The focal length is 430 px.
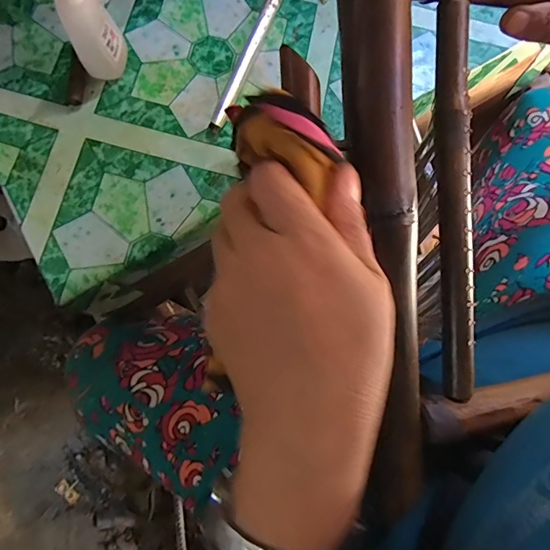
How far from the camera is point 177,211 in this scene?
336mm

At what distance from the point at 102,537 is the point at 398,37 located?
0.845m

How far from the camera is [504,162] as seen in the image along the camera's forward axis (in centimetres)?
47.0

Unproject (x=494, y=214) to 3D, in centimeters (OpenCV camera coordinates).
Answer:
(23.4, -6.5, 44.4)

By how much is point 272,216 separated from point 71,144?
0.243 meters

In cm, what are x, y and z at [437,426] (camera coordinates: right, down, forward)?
(9.6, 8.9, 25.7)

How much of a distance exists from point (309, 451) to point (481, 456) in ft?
0.535

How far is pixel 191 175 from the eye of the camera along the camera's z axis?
34.1 centimetres

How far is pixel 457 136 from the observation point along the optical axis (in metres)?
0.236

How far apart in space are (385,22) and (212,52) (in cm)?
20.4

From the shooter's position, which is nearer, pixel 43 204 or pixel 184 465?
pixel 43 204

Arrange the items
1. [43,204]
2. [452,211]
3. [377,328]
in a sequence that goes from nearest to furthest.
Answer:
[377,328], [452,211], [43,204]

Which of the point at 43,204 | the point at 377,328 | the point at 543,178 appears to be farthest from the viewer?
the point at 543,178

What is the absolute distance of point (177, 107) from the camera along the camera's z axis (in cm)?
35.5

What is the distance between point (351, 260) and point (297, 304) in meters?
0.031

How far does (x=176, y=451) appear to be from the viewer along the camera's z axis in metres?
0.392

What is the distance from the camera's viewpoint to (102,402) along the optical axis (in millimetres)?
419

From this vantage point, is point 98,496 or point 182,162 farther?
point 98,496

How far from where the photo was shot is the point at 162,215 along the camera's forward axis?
0.335m

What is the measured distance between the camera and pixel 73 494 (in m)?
0.771

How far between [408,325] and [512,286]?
0.724 ft

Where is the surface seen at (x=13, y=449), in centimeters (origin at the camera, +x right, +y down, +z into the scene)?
(-43.5, 28.9, 77.3)

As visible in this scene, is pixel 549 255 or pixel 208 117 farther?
pixel 549 255
